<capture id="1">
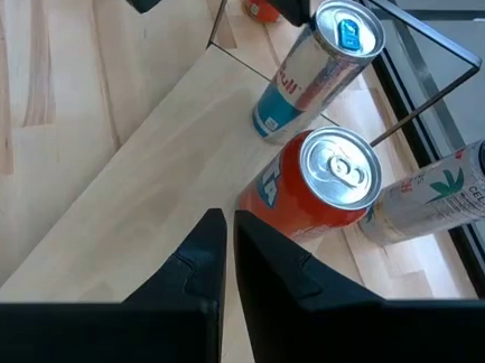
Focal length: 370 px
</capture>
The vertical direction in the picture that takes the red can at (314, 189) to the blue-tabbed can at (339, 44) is up.
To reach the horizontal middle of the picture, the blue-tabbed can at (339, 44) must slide left.
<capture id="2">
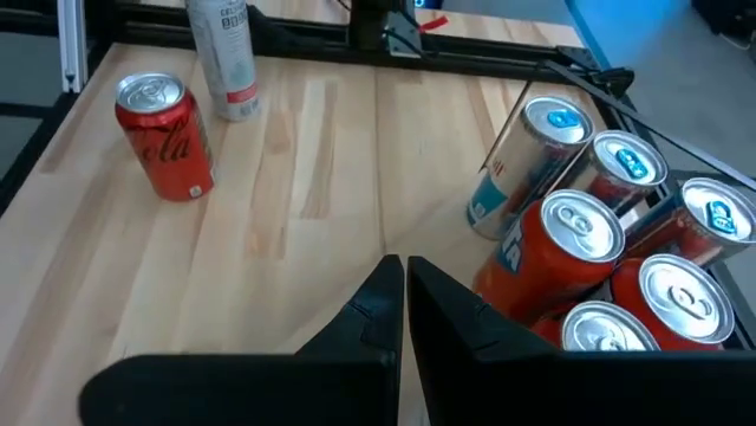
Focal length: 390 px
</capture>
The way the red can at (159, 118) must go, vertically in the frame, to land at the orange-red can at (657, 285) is down.
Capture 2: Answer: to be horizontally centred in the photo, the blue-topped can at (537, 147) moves left.
